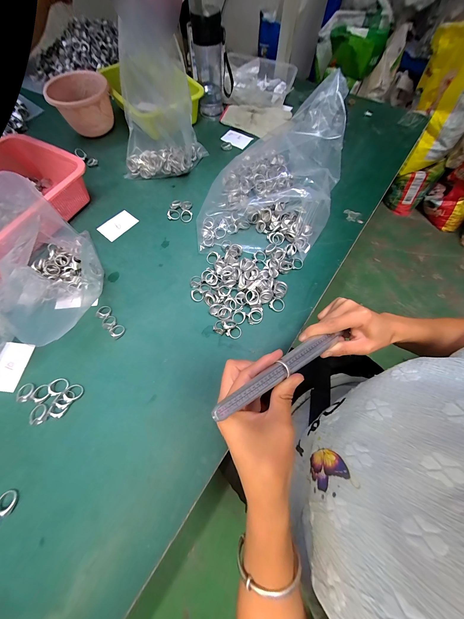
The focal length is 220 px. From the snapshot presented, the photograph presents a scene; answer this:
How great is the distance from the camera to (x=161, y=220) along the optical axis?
47.7 cm

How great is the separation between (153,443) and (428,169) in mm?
1938

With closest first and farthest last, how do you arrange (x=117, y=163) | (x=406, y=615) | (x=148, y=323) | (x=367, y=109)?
1. (x=406, y=615)
2. (x=148, y=323)
3. (x=117, y=163)
4. (x=367, y=109)

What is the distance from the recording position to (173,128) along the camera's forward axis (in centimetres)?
45.0

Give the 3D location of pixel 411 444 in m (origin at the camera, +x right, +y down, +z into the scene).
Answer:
(0.152, 0.115, 0.184)

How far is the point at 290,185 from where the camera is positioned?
48.1cm

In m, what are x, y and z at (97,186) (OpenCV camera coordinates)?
(-0.325, -0.297, 0.521)

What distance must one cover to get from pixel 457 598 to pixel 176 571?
39.80 inches

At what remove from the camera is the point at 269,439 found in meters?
0.173

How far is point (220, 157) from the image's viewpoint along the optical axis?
0.577 m

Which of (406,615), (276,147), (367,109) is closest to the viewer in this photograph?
(406,615)

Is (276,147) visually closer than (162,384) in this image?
No

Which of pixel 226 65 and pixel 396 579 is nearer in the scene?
pixel 396 579

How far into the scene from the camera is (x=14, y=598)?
0.815 ft

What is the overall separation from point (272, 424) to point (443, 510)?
12.8 centimetres

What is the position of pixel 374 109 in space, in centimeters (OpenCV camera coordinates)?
(42.5, -59.4, 64.3)

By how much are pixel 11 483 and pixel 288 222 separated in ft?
1.950

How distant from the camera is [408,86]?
1384 mm

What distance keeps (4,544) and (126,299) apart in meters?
0.346

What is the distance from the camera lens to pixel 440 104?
1094mm

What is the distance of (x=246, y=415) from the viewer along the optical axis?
0.597 ft

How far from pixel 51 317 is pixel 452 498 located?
0.549m

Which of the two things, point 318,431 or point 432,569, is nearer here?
point 432,569
